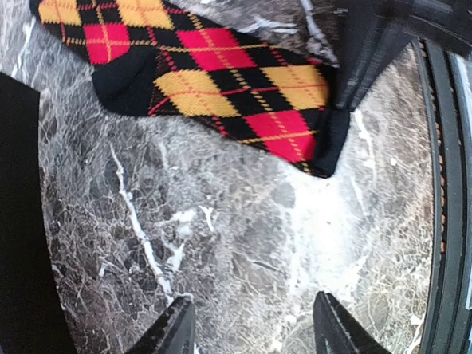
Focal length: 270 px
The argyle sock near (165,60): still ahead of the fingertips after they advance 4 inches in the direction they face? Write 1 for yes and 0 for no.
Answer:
1
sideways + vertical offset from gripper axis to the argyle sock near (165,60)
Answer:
5.9 centimeters to the left and 8.1 centimeters up
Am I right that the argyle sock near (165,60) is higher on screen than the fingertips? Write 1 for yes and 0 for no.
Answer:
1
